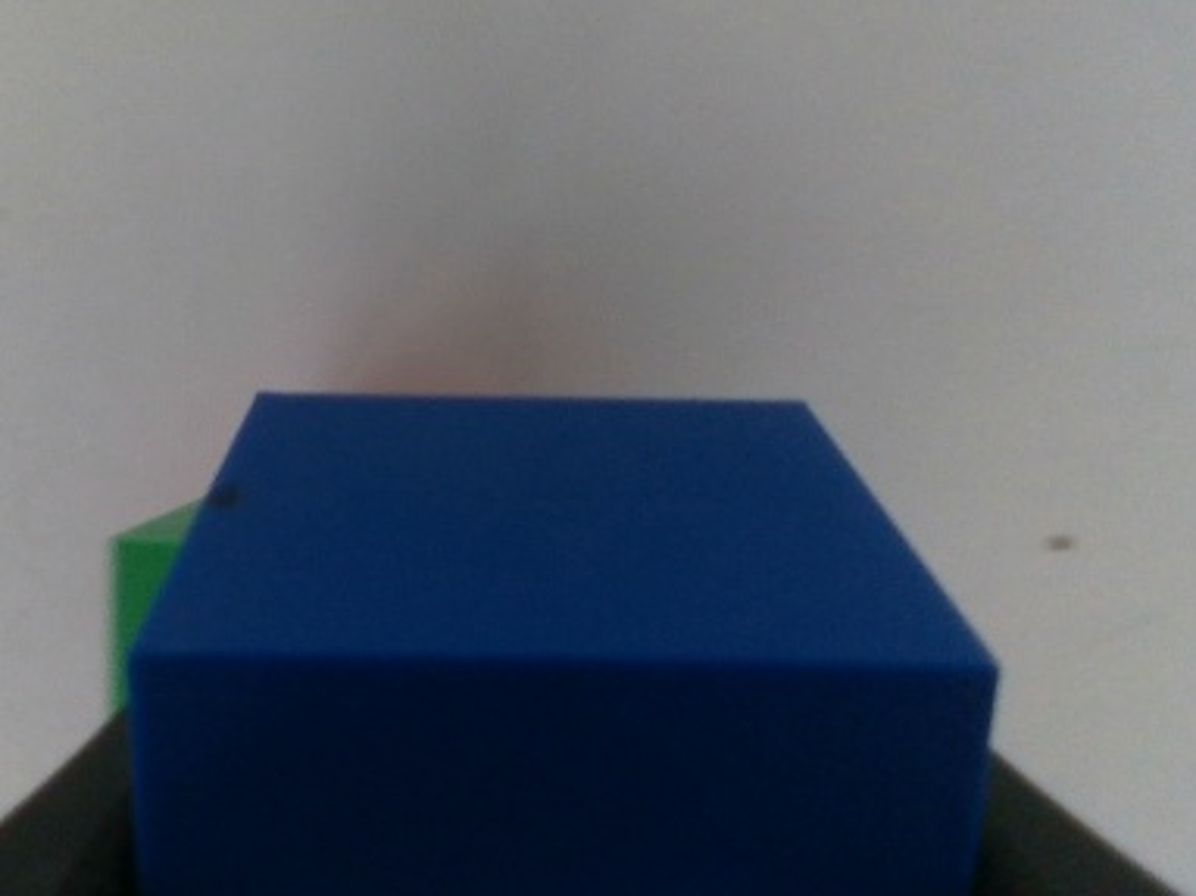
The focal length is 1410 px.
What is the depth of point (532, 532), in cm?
11.2
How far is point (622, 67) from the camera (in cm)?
27.6
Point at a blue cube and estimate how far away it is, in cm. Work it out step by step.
Location: (563, 675)
Edge pixels: (132, 682), (994, 682)
Span in the image = 994 − 132 = 862 px
Real span ≈ 5.7 cm
Distance = focal length × real span / span in the image = 1410 × 5.7 / 862 = 9.3 cm
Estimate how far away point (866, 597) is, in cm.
10.1
